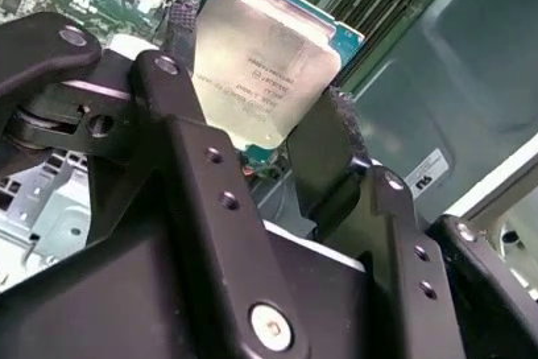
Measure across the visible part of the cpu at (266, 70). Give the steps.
Actual size ≈ 4.1 cm
Edge pixels: (195, 27), (316, 100)
Size in pixels = √((316 − 195)² + (100 − 27)²) = 141 px
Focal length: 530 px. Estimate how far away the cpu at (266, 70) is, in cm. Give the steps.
Distance from the camera = focal length × actual size / size in pixels = 530 × 4.1 / 141 = 15.4 cm
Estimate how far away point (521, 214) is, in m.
0.379
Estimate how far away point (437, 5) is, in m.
0.316
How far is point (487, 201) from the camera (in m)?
0.207
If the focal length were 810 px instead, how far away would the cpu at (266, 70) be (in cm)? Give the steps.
Distance from the camera = focal length × actual size / size in pixels = 810 × 4.1 / 141 = 23.6 cm
